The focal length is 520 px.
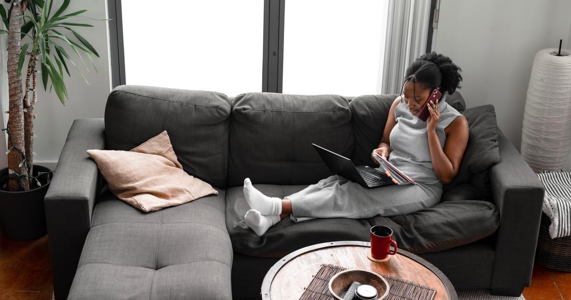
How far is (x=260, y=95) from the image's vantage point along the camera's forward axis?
2.78 meters

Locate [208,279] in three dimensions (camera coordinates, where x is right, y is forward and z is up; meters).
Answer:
(-0.27, 1.83, -0.45)

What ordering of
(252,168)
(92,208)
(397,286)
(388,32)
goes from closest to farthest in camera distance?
(397,286), (92,208), (252,168), (388,32)

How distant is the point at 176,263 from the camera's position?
75.7 inches

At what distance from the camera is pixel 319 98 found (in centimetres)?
279

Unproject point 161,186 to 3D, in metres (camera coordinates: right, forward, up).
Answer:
(-0.57, 2.40, -0.17)

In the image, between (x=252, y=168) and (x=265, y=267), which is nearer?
(x=265, y=267)

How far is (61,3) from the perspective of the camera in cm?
308

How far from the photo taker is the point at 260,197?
226cm

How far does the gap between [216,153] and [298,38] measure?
3.62 ft

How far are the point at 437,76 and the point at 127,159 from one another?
4.88 ft

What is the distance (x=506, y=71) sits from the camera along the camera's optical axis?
10.9 ft

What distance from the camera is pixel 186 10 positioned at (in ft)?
10.8

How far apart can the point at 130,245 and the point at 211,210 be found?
0.47 m

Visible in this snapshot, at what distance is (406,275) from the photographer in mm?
1732

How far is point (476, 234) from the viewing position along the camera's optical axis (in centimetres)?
228

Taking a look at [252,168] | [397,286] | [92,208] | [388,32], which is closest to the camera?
[397,286]

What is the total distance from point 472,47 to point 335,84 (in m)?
0.89

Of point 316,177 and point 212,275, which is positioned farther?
point 316,177

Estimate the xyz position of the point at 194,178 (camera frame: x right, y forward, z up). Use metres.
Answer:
(-0.46, 2.64, -0.14)

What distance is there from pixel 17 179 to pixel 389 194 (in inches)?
76.2

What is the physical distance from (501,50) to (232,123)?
1.79m
